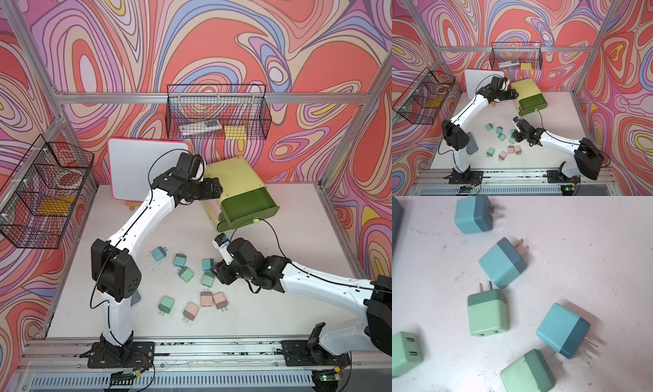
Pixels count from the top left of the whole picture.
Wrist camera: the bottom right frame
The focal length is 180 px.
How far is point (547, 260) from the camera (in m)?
0.235
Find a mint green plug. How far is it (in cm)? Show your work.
Location: (528, 378)
Edges: (506, 391), (548, 366)
Size in pixels = √((548 − 506)² + (391 − 366)²) = 49 px
Actual size ≈ 4.7 cm
Depth = focal length × actual size ÷ size in pixels = 180 × 4.7 ÷ 49 = 17.3 cm
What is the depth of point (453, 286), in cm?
24.9
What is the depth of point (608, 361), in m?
0.192
